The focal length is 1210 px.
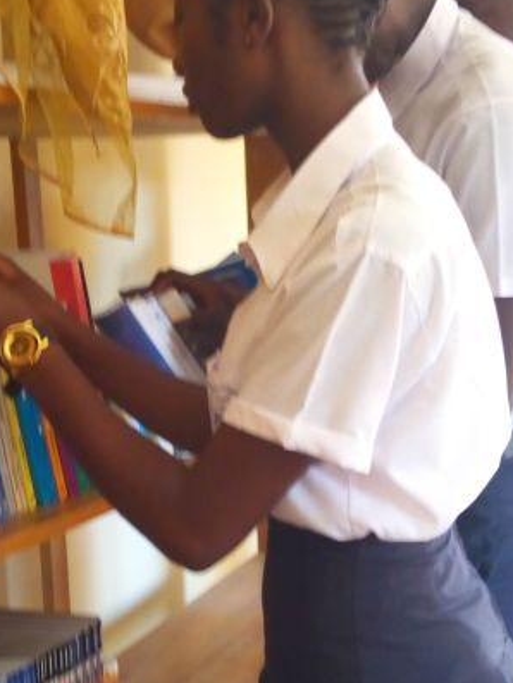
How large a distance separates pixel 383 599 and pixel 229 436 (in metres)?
0.21

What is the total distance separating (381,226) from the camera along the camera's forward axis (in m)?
0.96

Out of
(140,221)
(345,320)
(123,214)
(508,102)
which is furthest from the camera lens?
(140,221)

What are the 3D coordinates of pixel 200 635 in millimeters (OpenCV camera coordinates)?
(-87, 461, 1867)

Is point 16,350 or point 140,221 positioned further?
point 140,221

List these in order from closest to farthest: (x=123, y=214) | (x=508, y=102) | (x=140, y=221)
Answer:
1. (x=123, y=214)
2. (x=508, y=102)
3. (x=140, y=221)

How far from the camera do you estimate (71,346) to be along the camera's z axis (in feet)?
3.62

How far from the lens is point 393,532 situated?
1.03 m

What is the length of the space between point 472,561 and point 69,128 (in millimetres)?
821

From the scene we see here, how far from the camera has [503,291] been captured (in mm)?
1438

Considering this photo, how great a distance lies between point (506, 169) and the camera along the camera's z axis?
1.45 metres

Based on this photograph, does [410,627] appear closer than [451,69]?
Yes

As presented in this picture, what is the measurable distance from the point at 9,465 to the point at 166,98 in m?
0.49

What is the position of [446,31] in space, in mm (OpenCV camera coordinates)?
(225, -369, 1521)

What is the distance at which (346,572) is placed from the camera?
1.04m

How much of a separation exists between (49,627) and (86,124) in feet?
1.75

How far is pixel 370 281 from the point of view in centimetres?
94

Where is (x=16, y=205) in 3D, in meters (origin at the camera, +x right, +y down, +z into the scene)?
(-0.32, -0.18, 1.59)

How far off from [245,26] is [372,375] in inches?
12.3

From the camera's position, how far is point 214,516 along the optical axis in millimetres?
971

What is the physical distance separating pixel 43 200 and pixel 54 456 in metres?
0.53

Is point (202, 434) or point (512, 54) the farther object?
point (512, 54)

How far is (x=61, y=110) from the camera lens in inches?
42.5
